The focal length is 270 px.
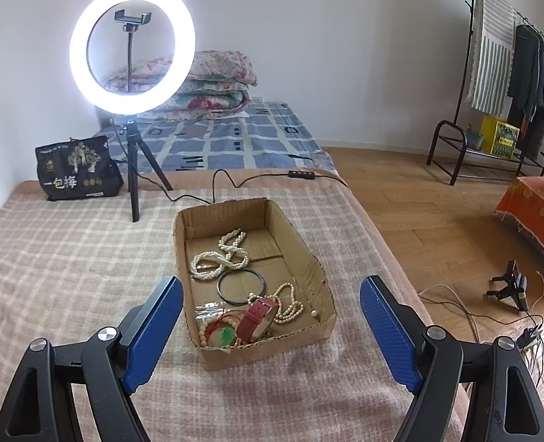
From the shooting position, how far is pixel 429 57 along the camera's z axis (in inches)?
56.92

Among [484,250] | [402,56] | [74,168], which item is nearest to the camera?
[74,168]

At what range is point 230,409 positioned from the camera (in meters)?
0.24

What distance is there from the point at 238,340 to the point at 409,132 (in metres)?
2.05

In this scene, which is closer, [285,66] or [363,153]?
[285,66]

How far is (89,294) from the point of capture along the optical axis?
1.104 feet

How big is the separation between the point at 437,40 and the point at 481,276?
5.475 feet

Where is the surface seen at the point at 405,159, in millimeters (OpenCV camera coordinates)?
(990, -448, 1778)

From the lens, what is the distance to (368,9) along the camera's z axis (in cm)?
124.8

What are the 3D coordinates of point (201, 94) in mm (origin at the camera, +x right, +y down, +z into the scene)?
(-326, -582, 1112)

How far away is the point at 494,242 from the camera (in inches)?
40.04

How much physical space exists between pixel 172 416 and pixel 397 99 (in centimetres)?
207.1

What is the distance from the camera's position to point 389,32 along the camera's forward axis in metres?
1.35

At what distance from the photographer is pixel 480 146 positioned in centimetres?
149.4

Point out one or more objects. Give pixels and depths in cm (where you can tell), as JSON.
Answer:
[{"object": "red watch strap", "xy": [258, 316], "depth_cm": 27.8}, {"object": "black bangle", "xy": [240, 288]}, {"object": "green beaded bracelet", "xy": [225, 335]}, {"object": "open cardboard box", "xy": [314, 266], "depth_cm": 35.7}, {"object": "white pearl necklace", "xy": [221, 257]}, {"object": "checked blanket", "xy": [59, 266], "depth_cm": 37.0}]

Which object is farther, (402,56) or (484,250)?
(402,56)

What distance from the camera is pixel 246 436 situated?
0.700 feet

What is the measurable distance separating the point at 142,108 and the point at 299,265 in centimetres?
40.2
